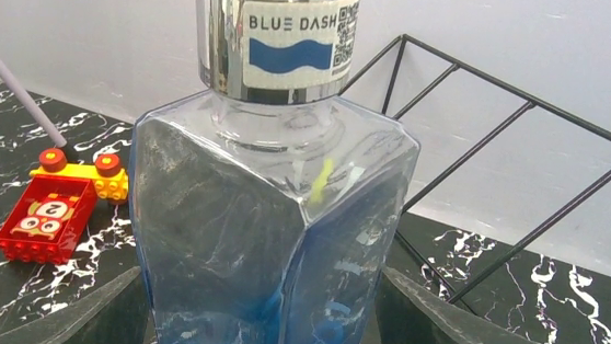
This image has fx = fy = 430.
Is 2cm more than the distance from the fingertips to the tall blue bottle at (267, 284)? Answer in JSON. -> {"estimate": false}
